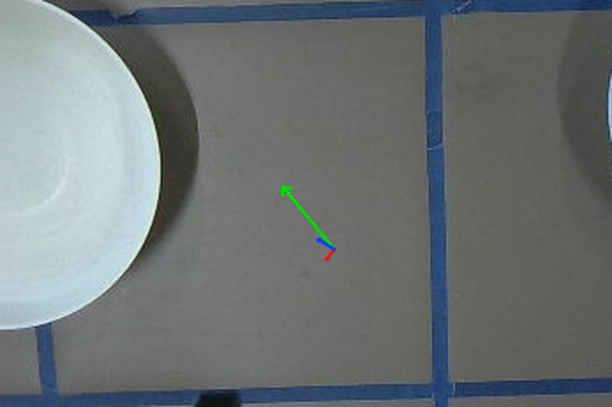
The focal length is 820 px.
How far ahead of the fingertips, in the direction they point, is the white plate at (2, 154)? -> About 0.336 m.
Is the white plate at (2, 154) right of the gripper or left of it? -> Left.
